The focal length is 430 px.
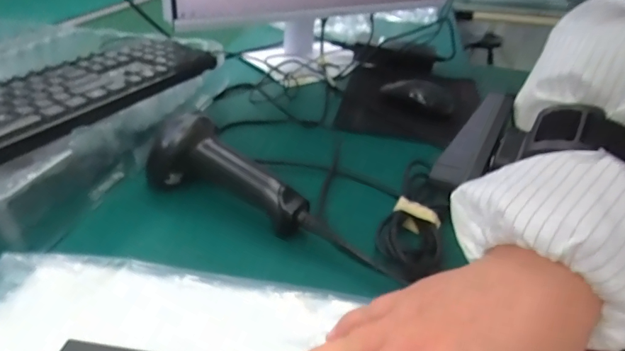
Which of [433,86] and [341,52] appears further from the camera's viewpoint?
[341,52]

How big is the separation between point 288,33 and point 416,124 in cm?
32.3

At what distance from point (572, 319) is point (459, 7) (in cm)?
130.0

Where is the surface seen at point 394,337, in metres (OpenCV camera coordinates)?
(0.039, 0.077, 0.205)

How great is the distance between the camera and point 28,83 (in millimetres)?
424

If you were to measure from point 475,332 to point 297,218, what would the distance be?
0.661 feet

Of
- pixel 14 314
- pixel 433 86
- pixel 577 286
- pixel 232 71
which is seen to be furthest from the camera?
pixel 232 71

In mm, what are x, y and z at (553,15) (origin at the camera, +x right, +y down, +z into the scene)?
(635, -421, 1135)

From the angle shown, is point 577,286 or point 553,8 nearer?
point 577,286

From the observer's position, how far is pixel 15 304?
0.27 meters

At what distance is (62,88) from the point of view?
0.42m

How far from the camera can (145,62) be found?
0.50 meters

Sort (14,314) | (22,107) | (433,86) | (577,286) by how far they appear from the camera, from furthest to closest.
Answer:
1. (433,86)
2. (22,107)
3. (14,314)
4. (577,286)

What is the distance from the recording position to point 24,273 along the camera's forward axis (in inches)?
11.43

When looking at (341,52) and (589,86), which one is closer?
(589,86)

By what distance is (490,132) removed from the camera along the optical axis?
0.874 feet

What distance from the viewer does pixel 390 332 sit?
209 millimetres

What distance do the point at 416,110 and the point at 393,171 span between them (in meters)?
0.17

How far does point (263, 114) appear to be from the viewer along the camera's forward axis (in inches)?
25.32

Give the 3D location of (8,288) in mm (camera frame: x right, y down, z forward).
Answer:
(-197, 73, 280)

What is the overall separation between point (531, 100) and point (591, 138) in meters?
0.05

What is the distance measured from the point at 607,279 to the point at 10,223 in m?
0.38

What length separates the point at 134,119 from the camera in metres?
0.51
